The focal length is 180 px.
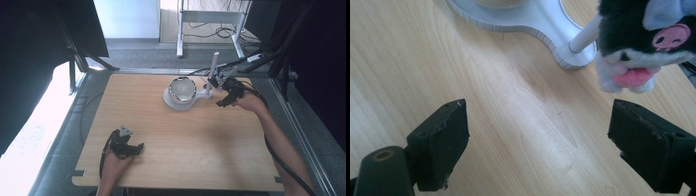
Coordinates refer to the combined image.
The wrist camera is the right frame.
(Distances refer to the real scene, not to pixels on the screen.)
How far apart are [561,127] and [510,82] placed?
8.8cm

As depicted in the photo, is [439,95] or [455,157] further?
[439,95]

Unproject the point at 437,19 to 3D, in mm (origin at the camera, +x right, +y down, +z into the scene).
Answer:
(-110, -101, 227)

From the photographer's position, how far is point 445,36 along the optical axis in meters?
0.225

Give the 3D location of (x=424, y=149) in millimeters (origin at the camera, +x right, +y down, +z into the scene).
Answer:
(-35, 18, 63)

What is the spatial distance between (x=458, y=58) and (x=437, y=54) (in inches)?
1.02

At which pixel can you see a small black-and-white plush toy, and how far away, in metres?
[642, 45], 0.116 metres

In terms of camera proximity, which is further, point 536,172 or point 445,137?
point 536,172

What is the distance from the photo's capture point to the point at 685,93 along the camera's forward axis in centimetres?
27.3

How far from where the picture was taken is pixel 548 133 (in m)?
0.228

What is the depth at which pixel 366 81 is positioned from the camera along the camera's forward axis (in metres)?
0.202

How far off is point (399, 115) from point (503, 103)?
12.1 centimetres

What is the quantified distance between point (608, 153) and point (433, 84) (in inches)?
9.53

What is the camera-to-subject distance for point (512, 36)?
9.48 inches

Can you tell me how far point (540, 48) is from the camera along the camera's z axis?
0.245 meters

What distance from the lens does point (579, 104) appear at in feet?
0.793

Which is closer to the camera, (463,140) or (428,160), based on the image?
(428,160)

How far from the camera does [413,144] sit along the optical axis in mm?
63
